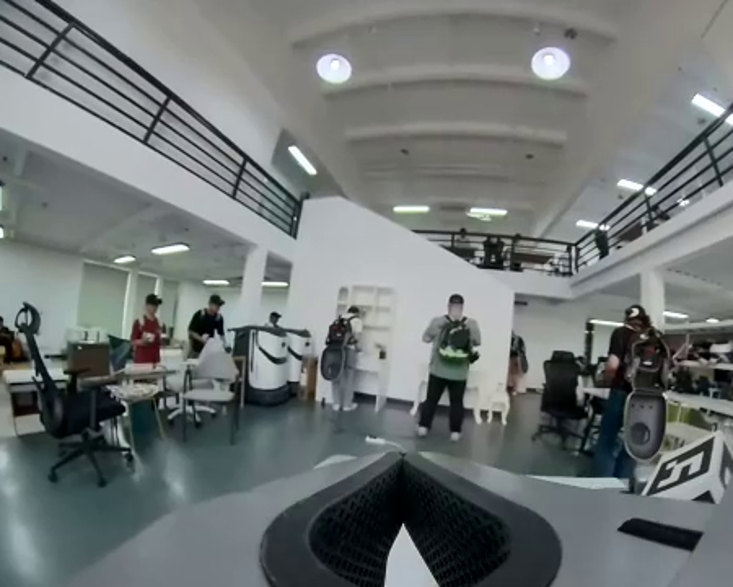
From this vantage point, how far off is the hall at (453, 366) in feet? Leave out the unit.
7.8
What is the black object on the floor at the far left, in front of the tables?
It is a black office chair on wheels.
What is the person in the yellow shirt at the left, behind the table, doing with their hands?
The shirt is red, not yellow; the hands are held in front of the body.
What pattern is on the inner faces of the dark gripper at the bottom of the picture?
A mesh of small holes
